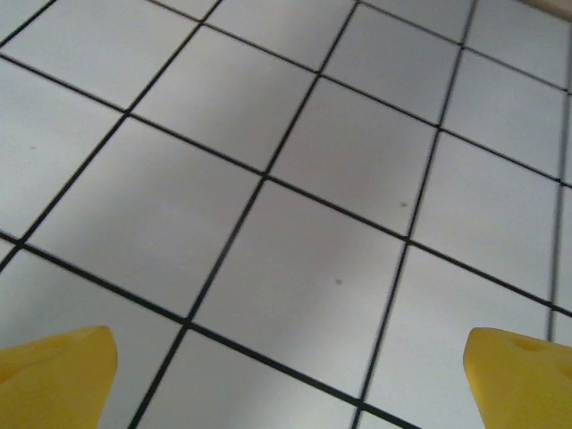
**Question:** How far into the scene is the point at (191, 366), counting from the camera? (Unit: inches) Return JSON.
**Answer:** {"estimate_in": 7.0}

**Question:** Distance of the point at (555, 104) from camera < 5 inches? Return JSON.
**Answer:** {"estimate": false}

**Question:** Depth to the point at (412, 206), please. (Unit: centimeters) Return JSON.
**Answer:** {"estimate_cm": 23.5}

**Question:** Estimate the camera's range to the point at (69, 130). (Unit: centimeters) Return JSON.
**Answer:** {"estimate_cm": 21.9}

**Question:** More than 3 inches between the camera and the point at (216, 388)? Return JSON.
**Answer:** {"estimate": true}

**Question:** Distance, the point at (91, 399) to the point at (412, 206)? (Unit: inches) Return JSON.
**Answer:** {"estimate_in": 8.1}

